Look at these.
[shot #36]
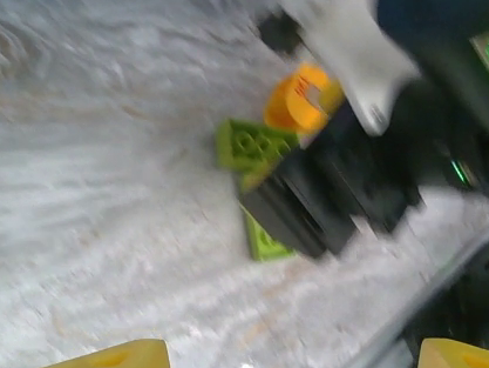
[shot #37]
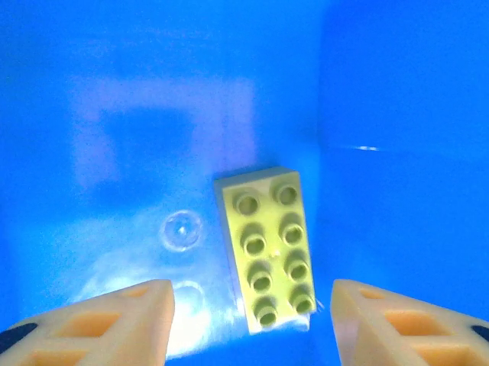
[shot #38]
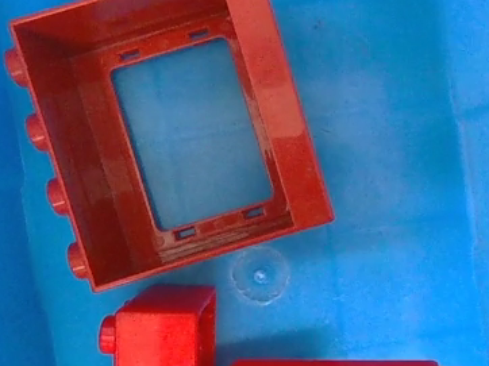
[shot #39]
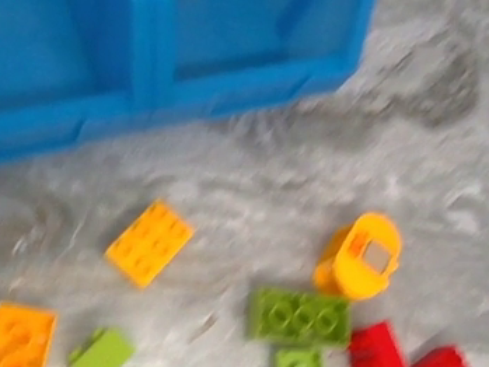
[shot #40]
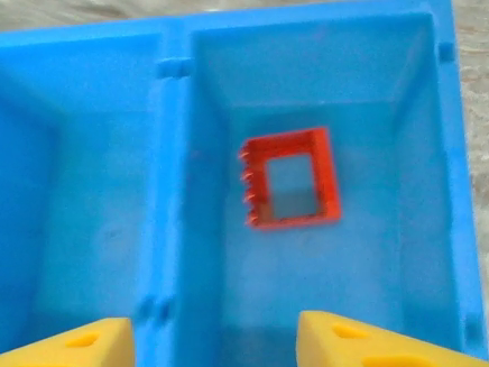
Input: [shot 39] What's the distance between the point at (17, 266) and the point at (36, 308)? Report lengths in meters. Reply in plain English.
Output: Measured in 3D, the distance from the point at (17, 266) to the point at (36, 308) is 0.028 m.
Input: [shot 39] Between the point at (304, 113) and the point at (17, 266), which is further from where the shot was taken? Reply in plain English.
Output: Checking the point at (17, 266) against the point at (304, 113), the farther from the camera turns out to be the point at (304, 113).
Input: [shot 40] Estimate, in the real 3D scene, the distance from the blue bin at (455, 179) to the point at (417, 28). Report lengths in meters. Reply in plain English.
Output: The blue bin at (455, 179) and the point at (417, 28) are 0.091 m apart.
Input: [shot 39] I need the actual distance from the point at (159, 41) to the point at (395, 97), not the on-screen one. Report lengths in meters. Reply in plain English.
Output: The real-world distance between the point at (159, 41) and the point at (395, 97) is approximately 0.244 m.
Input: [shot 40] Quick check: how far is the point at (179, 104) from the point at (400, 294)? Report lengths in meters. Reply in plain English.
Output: As the crow flies, the point at (179, 104) to the point at (400, 294) is 0.196 m.
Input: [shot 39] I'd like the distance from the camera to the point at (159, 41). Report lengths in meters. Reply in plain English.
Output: The estimated depth of the point at (159, 41) from the camera is 0.298 m.
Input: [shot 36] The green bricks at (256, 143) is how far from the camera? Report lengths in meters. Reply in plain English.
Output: The depth of the green bricks at (256, 143) is 0.338 m.
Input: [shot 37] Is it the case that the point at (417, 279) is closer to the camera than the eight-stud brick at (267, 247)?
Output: Yes.
